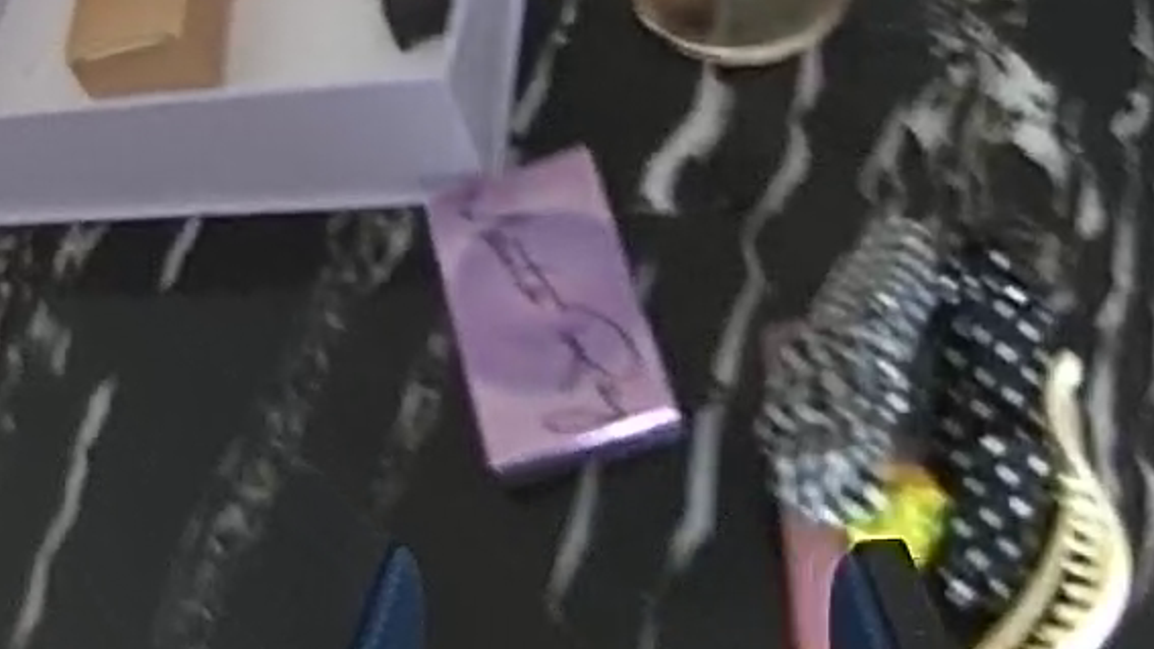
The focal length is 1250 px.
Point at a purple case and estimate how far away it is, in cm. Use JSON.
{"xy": [552, 340], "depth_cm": 33.4}
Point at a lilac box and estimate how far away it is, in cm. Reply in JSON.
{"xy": [182, 163], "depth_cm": 37.1}
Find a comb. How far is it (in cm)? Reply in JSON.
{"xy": [1059, 560], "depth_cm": 28.0}
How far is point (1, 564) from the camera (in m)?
0.34
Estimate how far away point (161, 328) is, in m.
0.37
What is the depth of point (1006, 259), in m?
0.32
